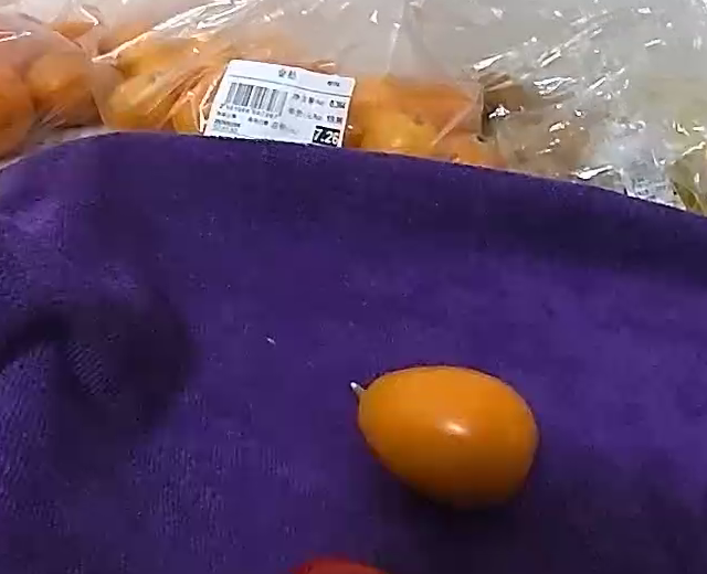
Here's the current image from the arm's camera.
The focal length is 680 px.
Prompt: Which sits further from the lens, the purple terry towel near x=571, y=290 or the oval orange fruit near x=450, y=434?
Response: purple terry towel

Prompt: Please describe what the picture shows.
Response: The picture shows a smooth, oval orange fruit resting on a purple cloth, with part of a red object at the bottom edge and clear plastic bags of orange produce, one bearing a price label, in the background.

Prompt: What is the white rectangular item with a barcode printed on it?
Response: It is a price label attached to a plastic bag.

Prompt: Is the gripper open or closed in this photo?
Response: The gripper's state cannot be determined, as no fingers or jaws are visible in the photo.

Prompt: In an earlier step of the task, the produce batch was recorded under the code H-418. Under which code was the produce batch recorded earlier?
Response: The produce batch was recorded under the code H-418.

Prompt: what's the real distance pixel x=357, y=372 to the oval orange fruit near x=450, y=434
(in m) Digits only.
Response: 0.047

